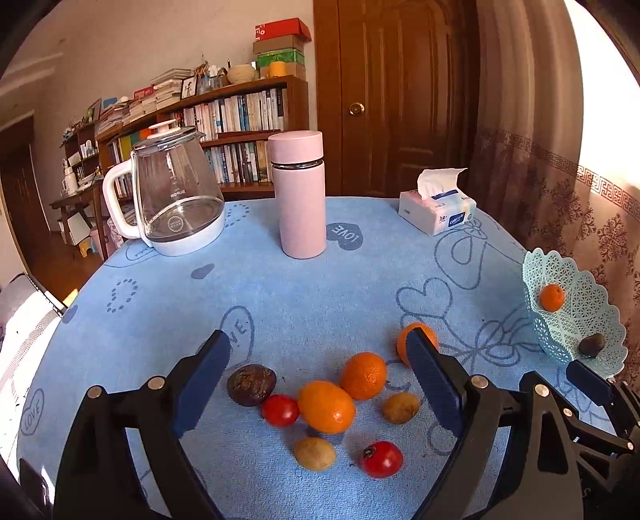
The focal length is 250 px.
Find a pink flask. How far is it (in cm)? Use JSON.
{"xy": [300, 196], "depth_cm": 28.4}
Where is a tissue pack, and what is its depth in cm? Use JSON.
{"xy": [438, 212], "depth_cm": 35.0}
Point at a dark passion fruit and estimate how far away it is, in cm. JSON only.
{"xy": [251, 385], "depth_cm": 16.5}
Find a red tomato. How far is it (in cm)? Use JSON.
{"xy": [280, 410], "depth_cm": 15.4}
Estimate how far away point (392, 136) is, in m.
1.081
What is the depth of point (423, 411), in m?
0.163
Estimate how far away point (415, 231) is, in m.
0.386
